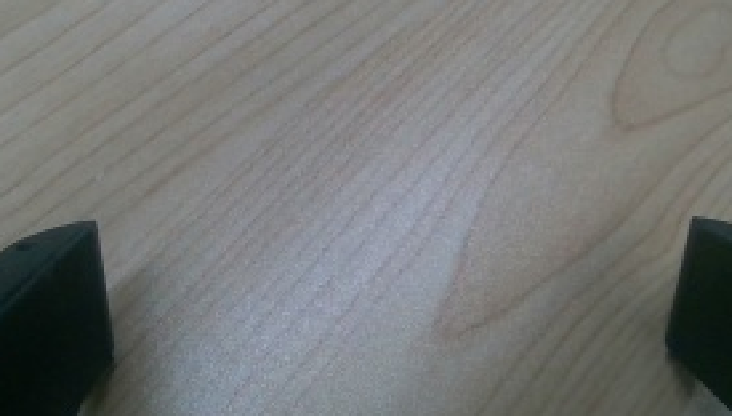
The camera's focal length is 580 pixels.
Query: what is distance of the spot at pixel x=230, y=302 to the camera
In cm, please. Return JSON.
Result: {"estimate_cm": 9.8}
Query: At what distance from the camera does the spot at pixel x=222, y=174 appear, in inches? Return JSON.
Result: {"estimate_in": 4.3}
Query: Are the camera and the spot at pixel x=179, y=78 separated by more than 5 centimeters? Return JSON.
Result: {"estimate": true}
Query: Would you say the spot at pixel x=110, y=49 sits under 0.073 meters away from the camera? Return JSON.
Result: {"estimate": false}
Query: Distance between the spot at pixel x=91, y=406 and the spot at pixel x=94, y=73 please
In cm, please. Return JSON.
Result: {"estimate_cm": 6.7}
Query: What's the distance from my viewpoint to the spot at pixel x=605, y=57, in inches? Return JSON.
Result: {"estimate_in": 4.9}
